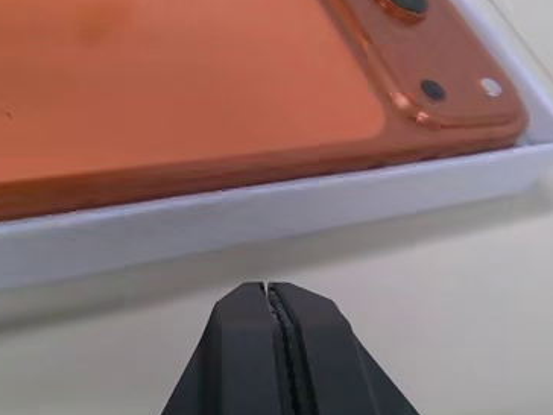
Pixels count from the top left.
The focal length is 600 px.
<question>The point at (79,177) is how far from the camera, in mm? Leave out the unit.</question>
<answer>106</answer>
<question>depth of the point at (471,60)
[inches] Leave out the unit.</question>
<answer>7.2</answer>
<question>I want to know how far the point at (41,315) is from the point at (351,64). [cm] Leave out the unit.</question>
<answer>10.0</answer>
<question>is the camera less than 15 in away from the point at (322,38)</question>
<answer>yes</answer>
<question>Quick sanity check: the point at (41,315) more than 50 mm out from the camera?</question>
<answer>yes</answer>
